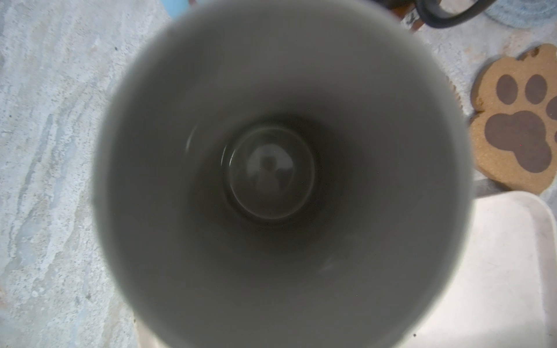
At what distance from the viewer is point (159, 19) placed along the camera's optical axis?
0.179 m

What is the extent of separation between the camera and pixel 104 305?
0.187 m

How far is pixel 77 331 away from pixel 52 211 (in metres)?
0.111

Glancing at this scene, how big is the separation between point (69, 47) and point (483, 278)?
43.5 cm

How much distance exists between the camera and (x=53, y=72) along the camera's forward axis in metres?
0.181

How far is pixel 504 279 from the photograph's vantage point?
0.183 m

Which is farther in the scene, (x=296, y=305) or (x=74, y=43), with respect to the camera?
(x=74, y=43)

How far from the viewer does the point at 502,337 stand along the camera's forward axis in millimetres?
185

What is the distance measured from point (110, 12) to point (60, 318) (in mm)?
274

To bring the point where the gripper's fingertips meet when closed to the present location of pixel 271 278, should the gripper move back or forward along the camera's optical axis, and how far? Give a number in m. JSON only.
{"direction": "back", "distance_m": 0.017}

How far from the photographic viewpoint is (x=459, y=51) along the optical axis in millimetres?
181

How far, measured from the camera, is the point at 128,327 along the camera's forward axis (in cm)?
18.7

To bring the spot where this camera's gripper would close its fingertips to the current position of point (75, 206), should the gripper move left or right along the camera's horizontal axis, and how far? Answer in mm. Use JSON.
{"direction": "left", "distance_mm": 187}

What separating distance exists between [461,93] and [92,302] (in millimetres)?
395

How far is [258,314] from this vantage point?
0.197 feet

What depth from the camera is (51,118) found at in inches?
7.16

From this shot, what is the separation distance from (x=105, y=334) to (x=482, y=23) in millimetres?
448

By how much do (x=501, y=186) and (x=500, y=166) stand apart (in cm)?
1.9

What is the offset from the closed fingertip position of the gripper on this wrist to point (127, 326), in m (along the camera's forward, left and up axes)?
(0.093, 0.140, -0.082)

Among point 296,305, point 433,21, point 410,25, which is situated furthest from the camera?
point 410,25

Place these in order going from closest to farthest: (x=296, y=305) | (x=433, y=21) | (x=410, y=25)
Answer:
(x=296, y=305)
(x=433, y=21)
(x=410, y=25)

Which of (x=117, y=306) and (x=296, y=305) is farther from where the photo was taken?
(x=117, y=306)

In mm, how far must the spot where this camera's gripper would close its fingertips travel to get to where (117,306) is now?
187

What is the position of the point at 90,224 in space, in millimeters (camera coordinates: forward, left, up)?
(185, 174, -40)

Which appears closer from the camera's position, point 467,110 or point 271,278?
point 271,278

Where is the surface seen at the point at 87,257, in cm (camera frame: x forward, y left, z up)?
(18.5, 17.7, -7.0)

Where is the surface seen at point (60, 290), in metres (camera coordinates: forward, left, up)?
(0.186, 0.205, -0.100)
